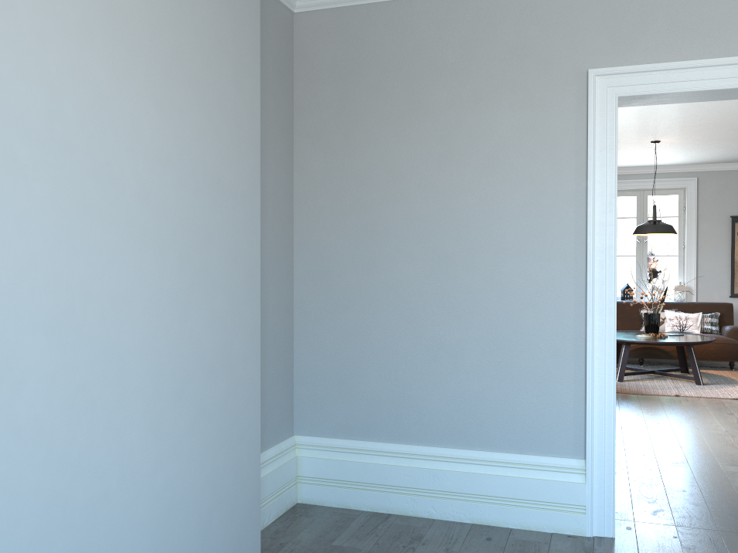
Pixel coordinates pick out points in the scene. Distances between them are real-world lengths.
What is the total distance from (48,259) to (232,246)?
902mm

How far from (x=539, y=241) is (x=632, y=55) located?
955 millimetres

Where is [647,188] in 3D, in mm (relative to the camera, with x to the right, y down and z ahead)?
(4029, -1267, 9868)

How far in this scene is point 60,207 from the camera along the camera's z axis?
1759 millimetres

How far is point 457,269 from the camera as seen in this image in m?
3.45

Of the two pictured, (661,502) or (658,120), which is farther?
(658,120)

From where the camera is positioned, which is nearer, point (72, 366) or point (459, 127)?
point (72, 366)

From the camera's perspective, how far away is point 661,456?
4.60m

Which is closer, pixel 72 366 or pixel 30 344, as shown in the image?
pixel 30 344

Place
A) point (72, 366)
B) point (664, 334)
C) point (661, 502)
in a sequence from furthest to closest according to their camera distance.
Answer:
1. point (664, 334)
2. point (661, 502)
3. point (72, 366)

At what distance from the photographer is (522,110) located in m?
3.34

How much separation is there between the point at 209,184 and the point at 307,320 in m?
1.43

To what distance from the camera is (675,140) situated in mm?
7793

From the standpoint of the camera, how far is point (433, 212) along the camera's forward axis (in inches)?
137

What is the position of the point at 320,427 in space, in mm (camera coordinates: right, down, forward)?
(-263, 816, 3699)

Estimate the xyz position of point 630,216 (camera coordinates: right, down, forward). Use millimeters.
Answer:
(3812, -874, 9972)

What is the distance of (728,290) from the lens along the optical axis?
9524 mm

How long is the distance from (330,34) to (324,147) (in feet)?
1.96

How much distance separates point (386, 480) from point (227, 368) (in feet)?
4.48

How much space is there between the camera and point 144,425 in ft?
6.83

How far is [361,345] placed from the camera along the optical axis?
362 cm

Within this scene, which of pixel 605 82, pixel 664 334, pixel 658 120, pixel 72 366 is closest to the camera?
pixel 72 366

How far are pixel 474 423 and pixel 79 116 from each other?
7.78 feet
